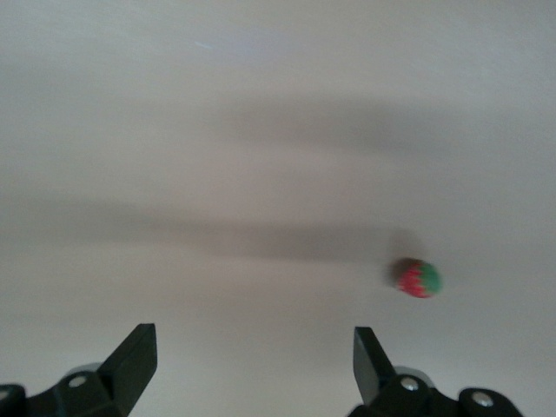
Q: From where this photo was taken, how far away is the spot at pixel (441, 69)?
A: 24.2 cm.
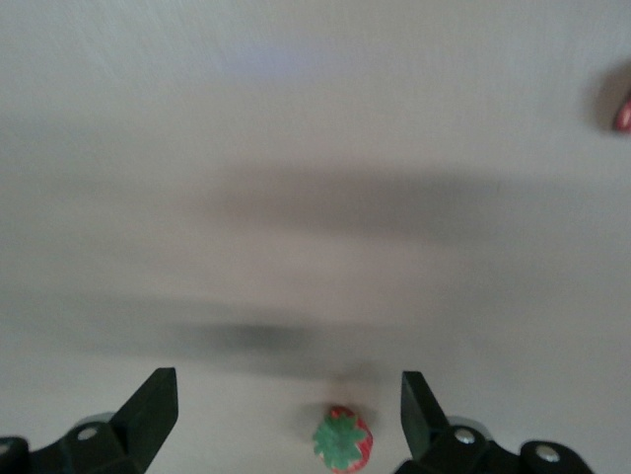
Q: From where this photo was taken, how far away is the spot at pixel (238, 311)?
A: 19.7 cm.
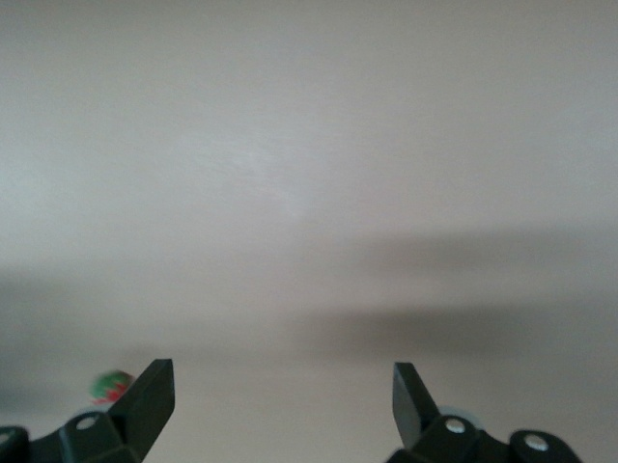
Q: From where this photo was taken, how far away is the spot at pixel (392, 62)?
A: 29.8 cm.
